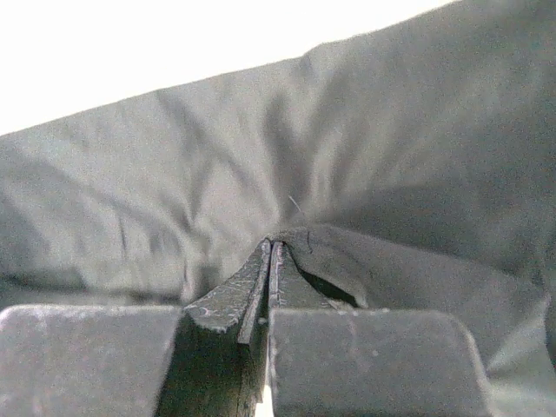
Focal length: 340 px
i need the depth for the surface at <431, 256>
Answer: ~0.183 metres.
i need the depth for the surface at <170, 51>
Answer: ~0.209 metres.
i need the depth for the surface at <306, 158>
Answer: ~0.201 metres.
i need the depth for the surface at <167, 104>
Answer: ~0.222 metres.
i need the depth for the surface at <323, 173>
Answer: ~0.200 metres.
